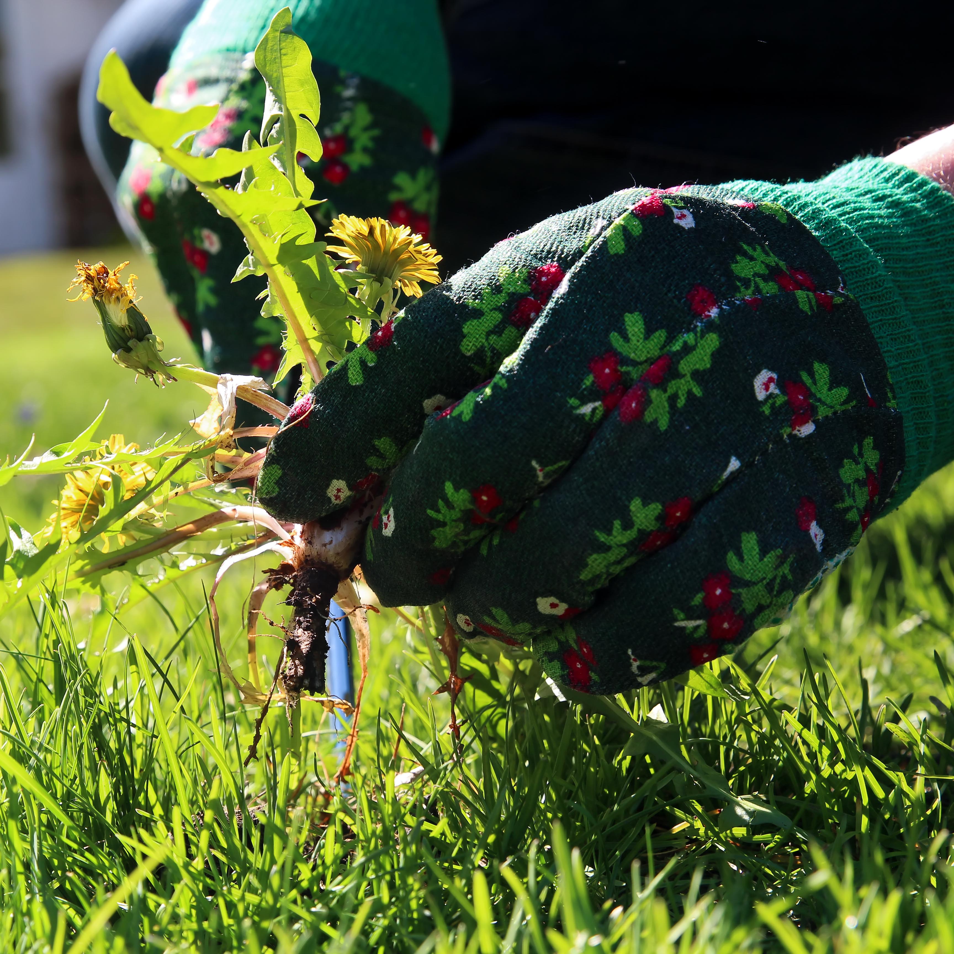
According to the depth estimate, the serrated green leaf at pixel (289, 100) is 320 millimetres from the camera.
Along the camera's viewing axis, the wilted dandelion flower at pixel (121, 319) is 319 millimetres out.
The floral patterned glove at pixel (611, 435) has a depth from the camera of 282 millimetres.
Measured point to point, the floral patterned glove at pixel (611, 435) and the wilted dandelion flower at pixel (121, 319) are 115 millimetres apart.
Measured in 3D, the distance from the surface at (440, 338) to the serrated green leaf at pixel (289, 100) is 71 millimetres.
